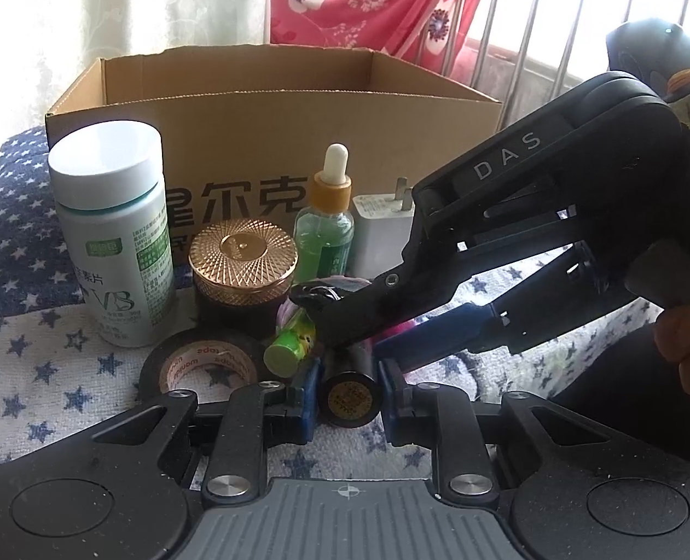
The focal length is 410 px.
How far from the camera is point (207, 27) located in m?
0.94

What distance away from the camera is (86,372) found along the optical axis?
17.0cm

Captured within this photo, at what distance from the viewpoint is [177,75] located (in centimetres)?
33.8

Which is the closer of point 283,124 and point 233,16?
point 283,124

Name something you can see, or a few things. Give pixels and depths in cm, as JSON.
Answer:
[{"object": "green balm stick", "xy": [289, 348], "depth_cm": 14.2}, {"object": "open cardboard box", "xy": [295, 129], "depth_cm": 21.8}, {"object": "green dropper bottle", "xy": [325, 233], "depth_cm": 20.3}, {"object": "gold-lidded jar", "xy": [240, 266], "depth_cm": 18.8}, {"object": "black tape roll", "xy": [202, 359], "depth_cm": 18.4}, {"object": "white pill bottle", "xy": [114, 233], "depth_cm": 14.1}]

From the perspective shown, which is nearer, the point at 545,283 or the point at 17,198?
the point at 545,283

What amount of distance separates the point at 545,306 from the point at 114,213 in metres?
0.17

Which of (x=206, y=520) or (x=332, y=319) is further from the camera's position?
(x=332, y=319)

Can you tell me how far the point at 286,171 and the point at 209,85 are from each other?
0.20 meters

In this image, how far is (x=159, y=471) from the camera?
0.06 metres

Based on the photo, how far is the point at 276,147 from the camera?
8.71 inches

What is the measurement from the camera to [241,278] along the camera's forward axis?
184mm

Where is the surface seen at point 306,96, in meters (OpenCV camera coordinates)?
(-0.021, -0.100, 0.207)

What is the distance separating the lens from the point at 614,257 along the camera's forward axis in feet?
0.37

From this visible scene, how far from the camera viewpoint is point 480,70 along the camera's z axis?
1.13 meters

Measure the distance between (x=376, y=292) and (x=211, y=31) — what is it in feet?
3.77

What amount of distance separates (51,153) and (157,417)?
11.8 cm

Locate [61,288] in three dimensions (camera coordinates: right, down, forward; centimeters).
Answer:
(-17.3, 0.6, 20.8)
